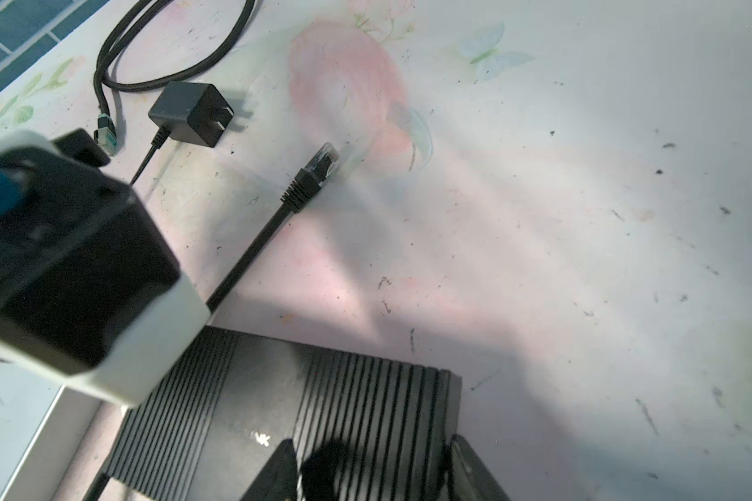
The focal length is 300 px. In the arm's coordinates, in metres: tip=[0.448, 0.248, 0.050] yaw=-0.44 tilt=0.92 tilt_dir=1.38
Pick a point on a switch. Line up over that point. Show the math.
Switch: pixel (254, 404)
Where the gripper would land: (362, 453)
Gap right in the picture ≈ -0.043 m
Gap up in the picture ≈ 0.015 m
Picture right, in the arm's axes = (cos(yaw), sin(yaw)) = (cos(-0.44), sin(-0.44)) = (0.905, -0.426)
Picture up, in the arm's axes = (-sin(yaw), cos(yaw)) = (0.426, 0.905)
Move = gap right * picture right + gap up * picture up = -0.043 * (0.905, -0.426) + 0.015 * (0.426, 0.905) = (-0.033, 0.032) m
New position = tip + move = (0.448, 0.248) + (-0.033, 0.032) = (0.415, 0.280) m
Length of the move = sqrt((-0.033)^2 + 0.032^2) = 0.046 m
Lined up before moving (within 0.02 m)? 0.046 >= 0.02, so no
